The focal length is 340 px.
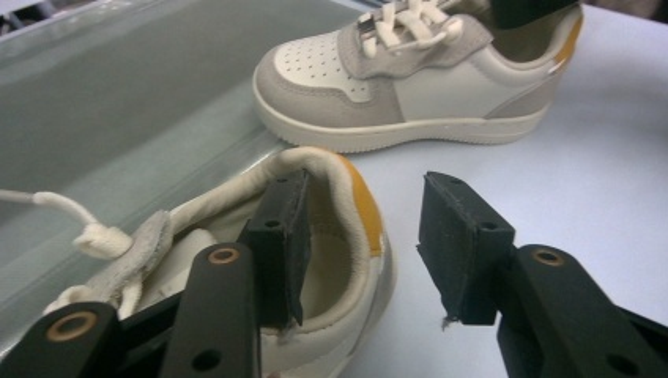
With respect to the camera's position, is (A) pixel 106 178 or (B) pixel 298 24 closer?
(A) pixel 106 178

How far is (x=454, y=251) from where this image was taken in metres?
0.08

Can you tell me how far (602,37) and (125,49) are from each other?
37.6 centimetres

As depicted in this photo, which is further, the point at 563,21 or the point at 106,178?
the point at 106,178

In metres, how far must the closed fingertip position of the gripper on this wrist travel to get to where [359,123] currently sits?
0.07

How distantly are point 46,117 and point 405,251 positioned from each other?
24.5cm

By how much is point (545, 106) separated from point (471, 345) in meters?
0.13

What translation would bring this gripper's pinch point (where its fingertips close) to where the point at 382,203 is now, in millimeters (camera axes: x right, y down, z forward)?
(15, 0, 61)

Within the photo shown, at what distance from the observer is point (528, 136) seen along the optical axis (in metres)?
0.20

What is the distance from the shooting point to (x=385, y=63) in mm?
157

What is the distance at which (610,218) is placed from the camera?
0.538 ft

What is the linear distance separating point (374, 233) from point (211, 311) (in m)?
0.06

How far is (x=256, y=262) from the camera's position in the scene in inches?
2.77

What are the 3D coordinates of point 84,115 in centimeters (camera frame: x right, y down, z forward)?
(-16.5, -4.9, 22.5)

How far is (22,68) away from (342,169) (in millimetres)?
302

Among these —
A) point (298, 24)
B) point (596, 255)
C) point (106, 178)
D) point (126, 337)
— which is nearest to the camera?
point (126, 337)

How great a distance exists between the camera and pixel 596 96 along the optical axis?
0.722ft

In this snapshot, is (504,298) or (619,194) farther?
(619,194)

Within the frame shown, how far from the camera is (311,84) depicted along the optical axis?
16.8 cm

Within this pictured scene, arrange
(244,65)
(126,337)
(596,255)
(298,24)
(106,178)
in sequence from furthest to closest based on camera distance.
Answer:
1. (298,24)
2. (244,65)
3. (106,178)
4. (596,255)
5. (126,337)

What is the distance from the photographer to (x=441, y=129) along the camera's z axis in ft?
0.61

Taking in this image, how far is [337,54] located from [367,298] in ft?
0.39

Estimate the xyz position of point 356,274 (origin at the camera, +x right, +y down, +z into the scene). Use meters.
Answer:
(0.006, 0.024, 0.098)

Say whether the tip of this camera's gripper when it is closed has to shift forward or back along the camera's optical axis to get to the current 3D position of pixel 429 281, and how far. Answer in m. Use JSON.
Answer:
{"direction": "forward", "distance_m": 0.035}

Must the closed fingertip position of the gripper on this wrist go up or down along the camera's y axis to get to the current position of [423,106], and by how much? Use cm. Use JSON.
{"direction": "up", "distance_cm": 4.9}

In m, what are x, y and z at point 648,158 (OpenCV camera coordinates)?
(0.173, -0.017, 0.186)

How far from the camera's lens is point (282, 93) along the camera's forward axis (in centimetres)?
17.1
